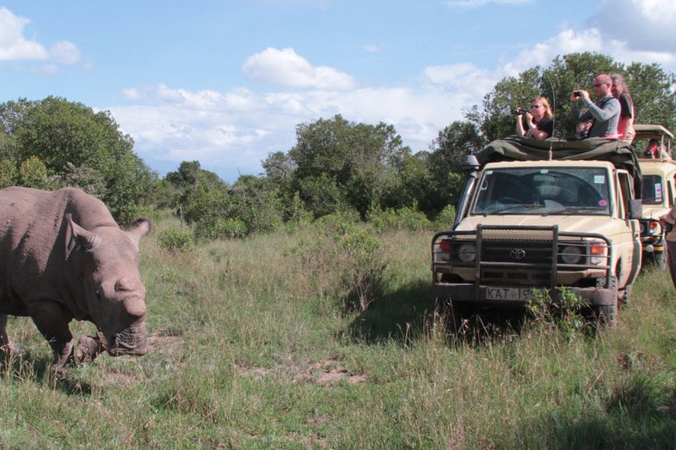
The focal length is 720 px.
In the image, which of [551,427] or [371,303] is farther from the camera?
[371,303]

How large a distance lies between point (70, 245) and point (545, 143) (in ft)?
20.7

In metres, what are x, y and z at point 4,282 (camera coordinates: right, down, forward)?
(-3.34, 0.57, 6.91)

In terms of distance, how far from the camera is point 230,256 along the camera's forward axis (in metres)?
14.0

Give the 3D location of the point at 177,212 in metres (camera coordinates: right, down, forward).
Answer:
(-5.98, -0.46, 26.32)

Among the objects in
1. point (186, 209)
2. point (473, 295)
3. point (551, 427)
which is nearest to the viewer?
point (551, 427)

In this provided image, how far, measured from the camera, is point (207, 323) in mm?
9192

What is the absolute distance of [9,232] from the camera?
681cm

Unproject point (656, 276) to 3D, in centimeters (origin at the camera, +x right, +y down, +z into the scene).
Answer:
(477, 78, 1130)

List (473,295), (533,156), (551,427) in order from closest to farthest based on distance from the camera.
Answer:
(551,427) → (473,295) → (533,156)

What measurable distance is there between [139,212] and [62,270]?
60.1 feet

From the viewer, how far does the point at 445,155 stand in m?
28.8

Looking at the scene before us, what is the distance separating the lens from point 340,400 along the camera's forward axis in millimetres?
6431

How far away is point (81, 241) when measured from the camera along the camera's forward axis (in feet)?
20.3

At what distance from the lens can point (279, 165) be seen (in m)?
41.5

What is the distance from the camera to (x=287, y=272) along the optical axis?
11499 millimetres

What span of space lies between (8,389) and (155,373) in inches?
58.5

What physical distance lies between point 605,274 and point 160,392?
15.5ft

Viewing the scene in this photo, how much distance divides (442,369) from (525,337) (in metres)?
1.17

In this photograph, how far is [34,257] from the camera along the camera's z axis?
21.5 feet

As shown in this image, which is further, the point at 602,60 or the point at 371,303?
the point at 602,60

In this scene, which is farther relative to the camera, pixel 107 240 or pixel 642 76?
pixel 642 76

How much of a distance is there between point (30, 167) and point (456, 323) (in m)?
14.7
